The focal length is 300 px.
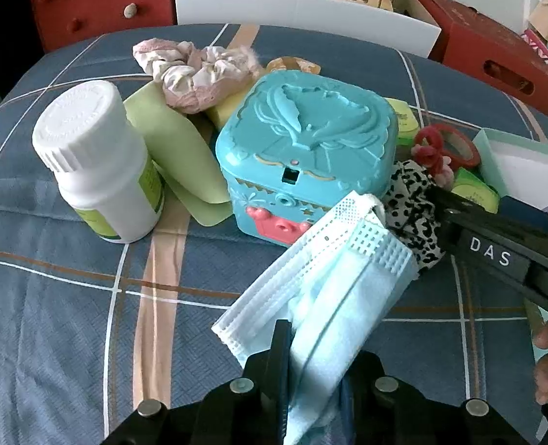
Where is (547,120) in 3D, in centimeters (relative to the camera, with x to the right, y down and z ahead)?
(47.4, -20.4, 34.2)

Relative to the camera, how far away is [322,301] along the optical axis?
9.0 cm

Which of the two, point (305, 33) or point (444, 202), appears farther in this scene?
point (305, 33)

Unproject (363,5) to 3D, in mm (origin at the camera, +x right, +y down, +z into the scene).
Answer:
(117, -326, 342)

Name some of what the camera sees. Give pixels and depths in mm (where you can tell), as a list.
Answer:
- pale green pouch [174, 146]: 185 mm
- white pill bottle [96, 161]: 123 mm
- turquoise plastic box [310, 151]: 125 mm
- blue plaid tablecloth [42, 307]
- light blue face mask [334, 287]: 90 mm
- pink scrunchie [193, 68]: 194 mm

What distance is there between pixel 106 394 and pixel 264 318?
0.12 m

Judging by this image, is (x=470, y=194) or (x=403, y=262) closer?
(x=403, y=262)

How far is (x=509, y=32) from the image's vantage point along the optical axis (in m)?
0.46

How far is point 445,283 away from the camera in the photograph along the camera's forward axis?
0.18 m

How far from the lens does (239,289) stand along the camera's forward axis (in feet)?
0.59

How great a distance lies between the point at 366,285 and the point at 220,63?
0.627 feet

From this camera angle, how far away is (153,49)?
18.4cm

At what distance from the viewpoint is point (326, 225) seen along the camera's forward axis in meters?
0.11

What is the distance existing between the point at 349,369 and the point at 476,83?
46.2cm

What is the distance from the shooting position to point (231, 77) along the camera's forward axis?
201mm

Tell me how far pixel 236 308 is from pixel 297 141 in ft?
0.24

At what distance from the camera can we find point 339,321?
8.5 centimetres

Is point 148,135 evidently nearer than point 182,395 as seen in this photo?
No
